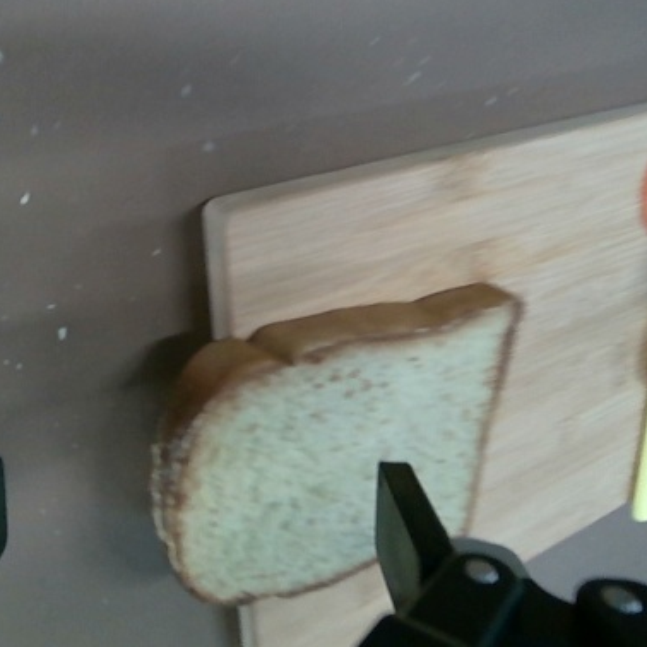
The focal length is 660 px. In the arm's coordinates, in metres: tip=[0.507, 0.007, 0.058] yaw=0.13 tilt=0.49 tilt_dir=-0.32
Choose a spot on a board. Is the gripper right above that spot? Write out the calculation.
Board: pixel (510, 254)
Where the gripper would land: (118, 362)
Error right in the image ~ 0.160 m
Error up in the image ~ 0.015 m
Image right, in the arm's axes = (cos(yaw), sin(yaw)) = (cos(0.13), sin(0.13)) = (0.992, 0.130)
Image up, in the arm's axes = (-sin(yaw), cos(yaw)) = (-0.130, 0.992)
Move = error right * image right + error up * image up = 0.160 * (0.992, 0.130) + 0.015 * (-0.130, 0.992) = (0.157, 0.036) m
Target = tip + move = (0.507, 0.007) + (0.157, 0.036) = (0.664, 0.043) m
Length of the move = sqrt(0.157**2 + 0.036**2) = 0.161 m
Lined up (within 0.02 m)? 0.161 >= 0.02, so no
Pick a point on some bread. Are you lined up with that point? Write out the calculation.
Bread: pixel (331, 433)
Where the gripper would land: (118, 362)
Error right in the image ~ 0.064 m
Error up in the image ~ -0.029 m
Image right, in the arm's axes = (cos(yaw), sin(yaw)) = (cos(0.13), sin(0.13)) = (0.992, 0.130)
Image up, in the arm's axes = (-sin(yaw), cos(yaw)) = (-0.130, 0.992)
Move = error right * image right + error up * image up = 0.064 * (0.992, 0.130) + (-0.029) * (-0.130, 0.992) = (0.067, -0.020) m
Target = tip + move = (0.507, 0.007) + (0.067, -0.020) = (0.574, -0.013) m
Length of the move = sqrt(0.067**2 + (-0.020)**2) = 0.070 m
Lined up (within 0.02 m)? 0.070 >= 0.02, so no
